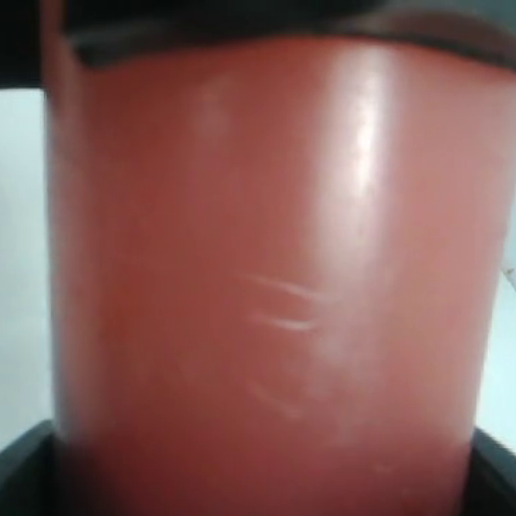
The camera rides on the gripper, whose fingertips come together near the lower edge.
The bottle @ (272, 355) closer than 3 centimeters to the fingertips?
No.

